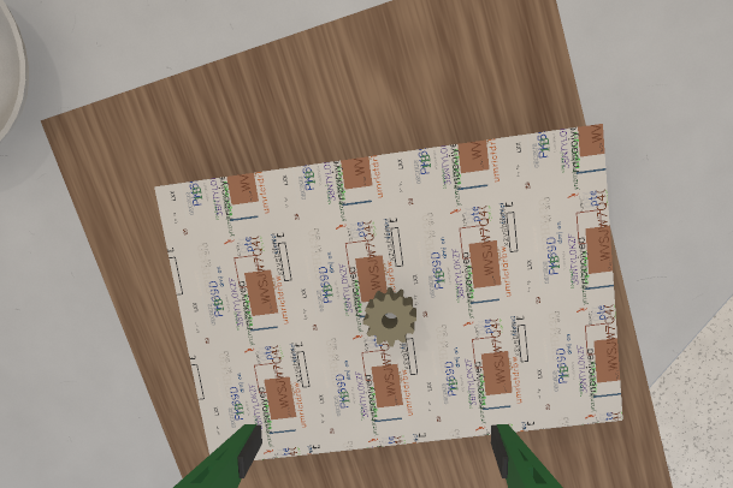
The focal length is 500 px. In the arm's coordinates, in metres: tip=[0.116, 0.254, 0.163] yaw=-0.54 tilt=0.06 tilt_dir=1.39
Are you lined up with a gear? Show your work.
Gear: pixel (386, 323)
Spot straight below the gripper: (389, 350)
Gap right in the picture ≈ -0.001 m
Gap up in the picture ≈ 0.018 m
Picture right, in the arm's axes = (cos(yaw), sin(yaw)) = (cos(-0.54), sin(-0.54)) = (0.858, -0.514)
Picture up, in the arm's axes = (-sin(yaw), cos(yaw)) = (0.514, 0.858)
Move = gap right × picture right + gap up × picture up = -0.001 × (0.858, -0.514) + 0.018 × (0.514, 0.858) = (0.008, 0.016) m
New position = tip + move = (0.116, 0.254) + (0.008, 0.016) = (0.124, 0.270) m
Distance to move = √(0.008² + 0.016²) = 0.018 m
Lined up (within 0.02 m)? 0.018 < 0.02, so yes
